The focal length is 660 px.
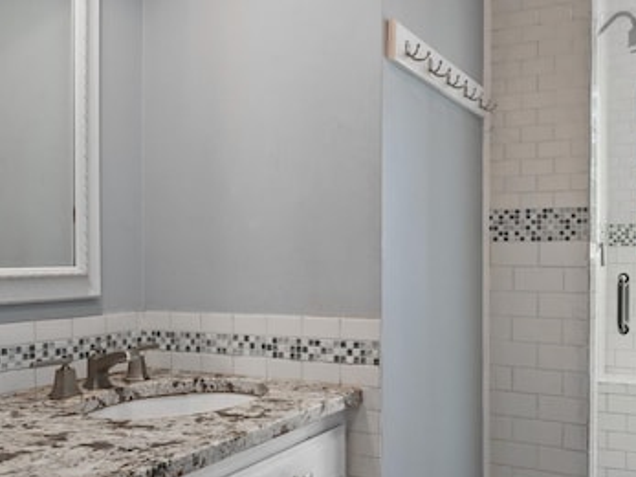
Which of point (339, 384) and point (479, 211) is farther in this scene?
point (479, 211)

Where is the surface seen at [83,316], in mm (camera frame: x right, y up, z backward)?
(-645, -214, -1954)

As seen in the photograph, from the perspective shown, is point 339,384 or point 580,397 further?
point 580,397

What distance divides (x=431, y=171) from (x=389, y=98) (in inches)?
13.5

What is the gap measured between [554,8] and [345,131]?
1.09 m

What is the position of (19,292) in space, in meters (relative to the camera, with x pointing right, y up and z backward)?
(-0.74, -0.13, -1.77)

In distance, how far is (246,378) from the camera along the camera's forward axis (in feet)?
6.19

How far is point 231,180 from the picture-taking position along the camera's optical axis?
1950 millimetres

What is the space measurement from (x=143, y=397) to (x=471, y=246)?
3.87ft

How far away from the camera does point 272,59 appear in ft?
6.16

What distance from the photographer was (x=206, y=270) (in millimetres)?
2008

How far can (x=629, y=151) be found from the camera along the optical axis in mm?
2273

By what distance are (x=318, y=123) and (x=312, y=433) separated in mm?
795

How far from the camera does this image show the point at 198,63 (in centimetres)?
202

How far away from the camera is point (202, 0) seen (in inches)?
79.2

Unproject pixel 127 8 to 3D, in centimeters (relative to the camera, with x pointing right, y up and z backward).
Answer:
(-58, 70, -209)

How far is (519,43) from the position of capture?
2349mm

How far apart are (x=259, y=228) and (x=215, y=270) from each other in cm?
20

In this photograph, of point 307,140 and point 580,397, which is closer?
point 307,140

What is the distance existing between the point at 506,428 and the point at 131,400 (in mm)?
1331

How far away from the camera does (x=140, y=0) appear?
6.99 ft
